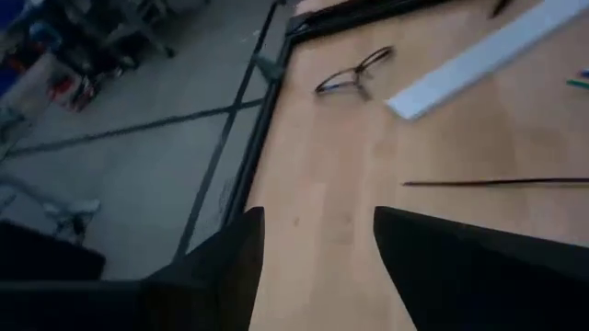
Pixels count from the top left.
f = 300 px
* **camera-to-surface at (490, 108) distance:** 36 cm.
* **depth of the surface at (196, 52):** 291 cm.
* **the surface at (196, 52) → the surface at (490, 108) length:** 301 cm.
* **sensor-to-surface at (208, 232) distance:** 158 cm.
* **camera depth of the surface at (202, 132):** 212 cm.
